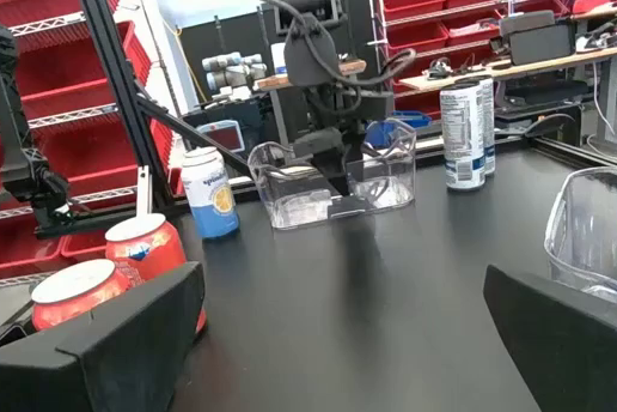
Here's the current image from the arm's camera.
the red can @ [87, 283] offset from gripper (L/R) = Left by 16 centimeters
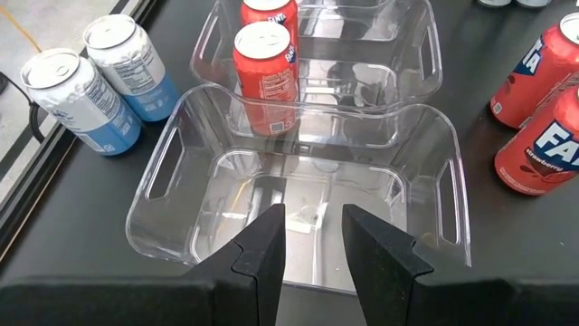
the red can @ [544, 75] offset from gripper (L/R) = Right by 25 centimeters
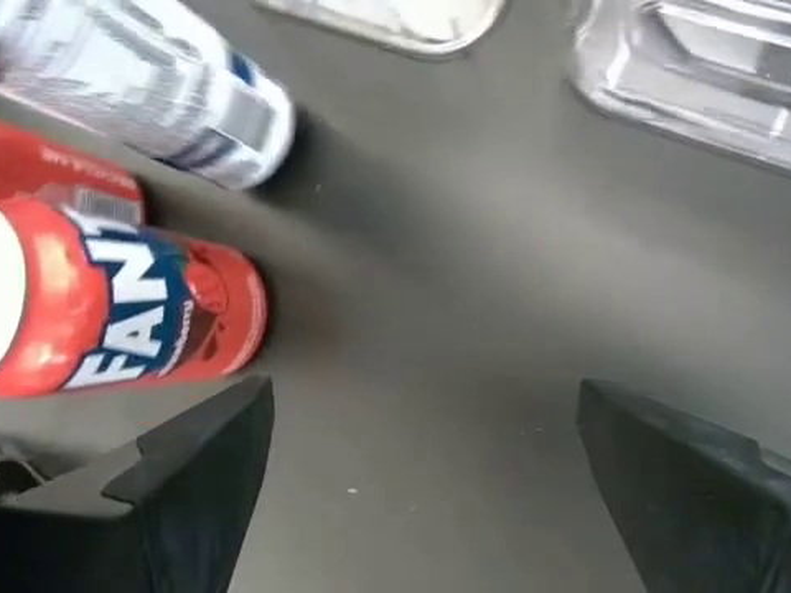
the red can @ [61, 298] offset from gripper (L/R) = Left by 10 centimeters
